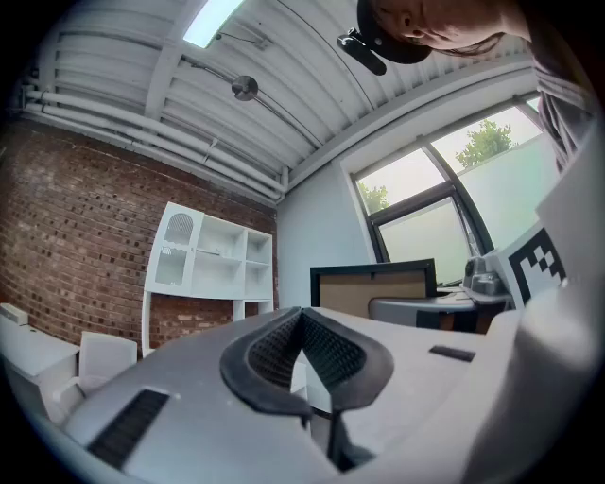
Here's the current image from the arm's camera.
(1) From this vantage point, how far off is the white cubby shelf at (209, 261)? (in metres) Roughly is fine.
Solution: 1.1m
(2) What is the distance between the white cubby shelf at (209, 261) and the surface at (322, 133), measured point to point? (in metres) Roughly is fine.
Solution: 1.8m
(3) distance camera the surface at (360, 214)
(in metres) Roughly is fine.
Solution: 1.3m
(4) Not the pixel distance, the real one: how far is the surface at (424, 254) from the surface at (275, 130)? (in metres) Roughly is fine.
Solution: 1.9m
(5) Does the surface at (275, 130) lie beyond 1m of the camera? Return a boolean.
Solution: True
(6) Is the surface at (355, 243) or is the surface at (322, 133) the farther one from the camera?
Solution: The surface at (322, 133)
(7) Estimate depth: the surface at (303, 125). (in metres) Roughly is fine.
Solution: 1.3m
(8) Distance of the surface at (424, 254) from the lens? (in metres) Roughly is fine.
Solution: 1.0m
